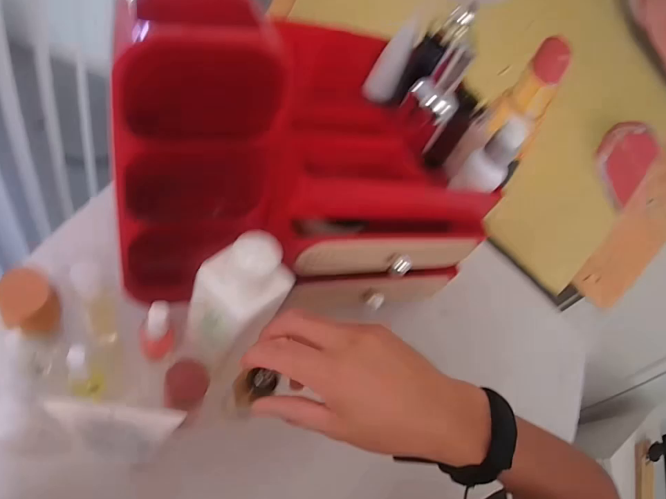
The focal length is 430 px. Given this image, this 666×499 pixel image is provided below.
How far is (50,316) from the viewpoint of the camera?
295 millimetres

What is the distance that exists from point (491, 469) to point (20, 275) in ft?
1.274

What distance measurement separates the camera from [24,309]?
0.266 meters

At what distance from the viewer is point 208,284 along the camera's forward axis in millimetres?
268

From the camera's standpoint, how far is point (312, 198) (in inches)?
13.23

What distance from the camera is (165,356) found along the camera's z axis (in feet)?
1.144

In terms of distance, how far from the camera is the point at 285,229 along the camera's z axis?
0.327 m

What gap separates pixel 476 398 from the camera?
26.1 centimetres

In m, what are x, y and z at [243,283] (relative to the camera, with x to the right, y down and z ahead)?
(-0.056, 0.021, 0.261)

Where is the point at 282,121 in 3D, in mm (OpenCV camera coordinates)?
(-33, -95, 302)

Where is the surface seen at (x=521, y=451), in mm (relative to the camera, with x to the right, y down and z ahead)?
(152, 139, 272)

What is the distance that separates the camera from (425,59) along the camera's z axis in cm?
37.2

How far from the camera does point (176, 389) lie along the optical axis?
0.264 m
